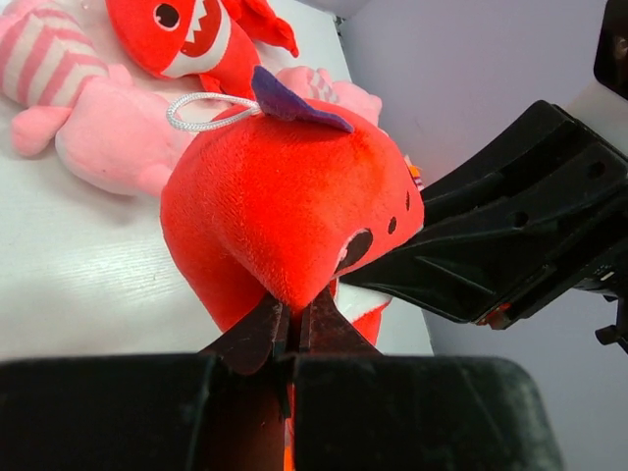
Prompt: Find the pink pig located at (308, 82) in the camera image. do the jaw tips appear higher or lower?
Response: lower

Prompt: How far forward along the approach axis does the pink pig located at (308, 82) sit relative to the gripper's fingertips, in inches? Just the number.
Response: 15.8

